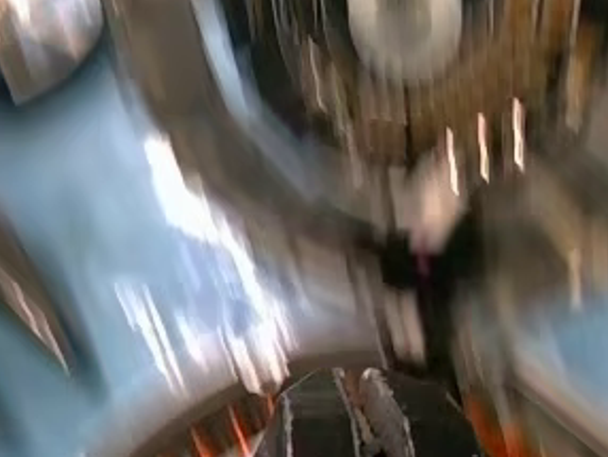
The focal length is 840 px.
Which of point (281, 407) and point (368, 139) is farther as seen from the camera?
point (368, 139)

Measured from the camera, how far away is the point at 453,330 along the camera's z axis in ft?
0.40

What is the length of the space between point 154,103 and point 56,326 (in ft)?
0.27

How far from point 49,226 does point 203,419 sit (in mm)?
104

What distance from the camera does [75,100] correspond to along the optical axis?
0.837 ft

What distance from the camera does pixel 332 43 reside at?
0.12 m

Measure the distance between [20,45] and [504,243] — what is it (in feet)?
0.68

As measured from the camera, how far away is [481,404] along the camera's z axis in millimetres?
123

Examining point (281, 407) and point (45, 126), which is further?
point (45, 126)

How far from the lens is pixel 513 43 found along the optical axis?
0.342 feet

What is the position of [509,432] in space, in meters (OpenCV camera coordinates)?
(0.029, 0.029, 0.119)

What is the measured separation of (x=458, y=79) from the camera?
11.0 centimetres

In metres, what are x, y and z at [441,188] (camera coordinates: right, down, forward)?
(0.018, -0.005, 0.115)

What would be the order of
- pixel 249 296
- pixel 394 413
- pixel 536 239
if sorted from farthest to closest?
pixel 249 296, pixel 536 239, pixel 394 413

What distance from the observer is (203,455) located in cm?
13.2

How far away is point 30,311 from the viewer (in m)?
0.19

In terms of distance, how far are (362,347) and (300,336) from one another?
0.040 feet

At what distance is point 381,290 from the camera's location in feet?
0.40

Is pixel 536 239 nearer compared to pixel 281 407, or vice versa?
pixel 281 407

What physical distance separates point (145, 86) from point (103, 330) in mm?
82

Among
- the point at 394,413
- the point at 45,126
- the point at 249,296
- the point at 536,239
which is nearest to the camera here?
the point at 394,413

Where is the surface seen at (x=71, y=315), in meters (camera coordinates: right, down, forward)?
(-0.055, 0.021, 0.196)

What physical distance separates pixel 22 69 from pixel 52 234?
74 mm
